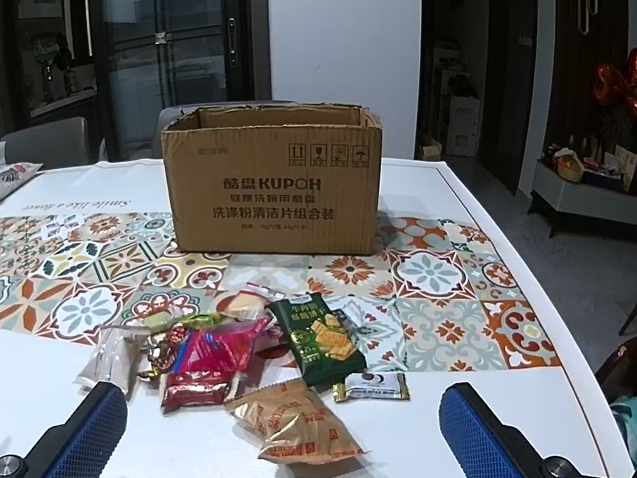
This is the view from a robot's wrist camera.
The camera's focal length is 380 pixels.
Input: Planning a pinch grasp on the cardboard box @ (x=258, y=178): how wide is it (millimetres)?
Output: Approx. 229 mm
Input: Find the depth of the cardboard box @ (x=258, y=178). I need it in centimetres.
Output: Approx. 39.1 cm
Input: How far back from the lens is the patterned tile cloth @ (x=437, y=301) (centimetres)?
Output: Approx. 36.4 cm
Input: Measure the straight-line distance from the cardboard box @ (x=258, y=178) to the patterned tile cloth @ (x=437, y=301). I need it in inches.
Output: Approx. 8.8 in
